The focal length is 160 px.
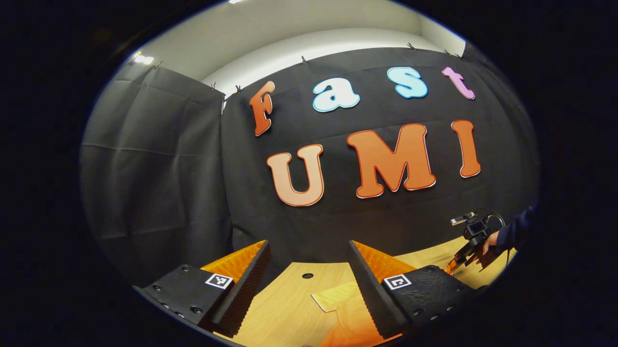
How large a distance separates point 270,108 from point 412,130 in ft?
2.51

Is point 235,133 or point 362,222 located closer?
point 362,222

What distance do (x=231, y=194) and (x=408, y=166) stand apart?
92.8 cm

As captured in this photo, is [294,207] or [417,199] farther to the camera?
[294,207]

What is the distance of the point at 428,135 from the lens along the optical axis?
518 mm

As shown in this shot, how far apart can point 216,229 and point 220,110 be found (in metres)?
0.93

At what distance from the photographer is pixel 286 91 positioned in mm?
773

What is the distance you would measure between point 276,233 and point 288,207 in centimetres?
19.2

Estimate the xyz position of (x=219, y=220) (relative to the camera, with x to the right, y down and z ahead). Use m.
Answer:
(-0.504, 0.282, 0.741)

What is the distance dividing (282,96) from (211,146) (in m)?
0.55

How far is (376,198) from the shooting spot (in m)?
0.60

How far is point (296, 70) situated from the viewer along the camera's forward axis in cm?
74.5

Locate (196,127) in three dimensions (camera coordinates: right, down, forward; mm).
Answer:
(-686, -335, 715)

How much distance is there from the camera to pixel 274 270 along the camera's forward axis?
767mm

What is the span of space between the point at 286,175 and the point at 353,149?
1.159 ft

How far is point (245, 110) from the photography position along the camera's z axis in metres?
0.90

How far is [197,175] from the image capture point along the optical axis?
68.9 centimetres

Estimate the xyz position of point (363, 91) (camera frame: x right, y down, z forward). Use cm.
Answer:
(27.1, -47.6, 61.9)

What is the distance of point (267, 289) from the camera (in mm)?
429

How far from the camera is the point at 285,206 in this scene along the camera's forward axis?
30.14 inches

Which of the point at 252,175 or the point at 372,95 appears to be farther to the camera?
the point at 252,175
